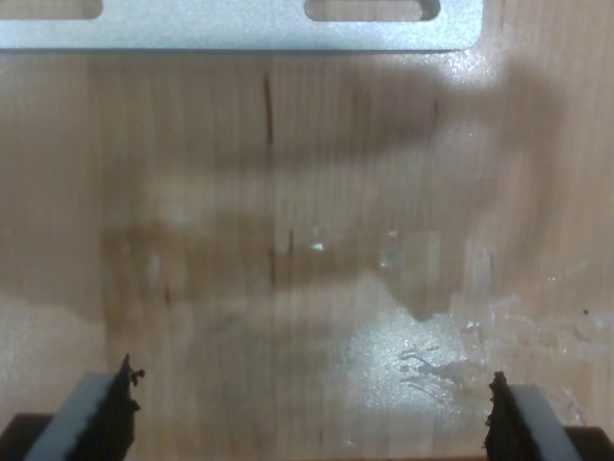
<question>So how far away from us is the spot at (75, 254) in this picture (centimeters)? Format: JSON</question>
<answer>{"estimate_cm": 15.8}</answer>
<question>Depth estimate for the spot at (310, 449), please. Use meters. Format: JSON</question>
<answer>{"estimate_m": 0.172}</answer>
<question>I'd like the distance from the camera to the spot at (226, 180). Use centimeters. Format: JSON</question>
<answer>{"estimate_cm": 15.5}</answer>
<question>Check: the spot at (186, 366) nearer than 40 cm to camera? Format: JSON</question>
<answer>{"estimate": true}</answer>
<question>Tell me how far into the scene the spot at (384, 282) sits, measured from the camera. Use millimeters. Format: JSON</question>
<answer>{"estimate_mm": 163}</answer>
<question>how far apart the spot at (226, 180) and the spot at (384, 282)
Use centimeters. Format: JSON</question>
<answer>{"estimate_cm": 4.8}</answer>
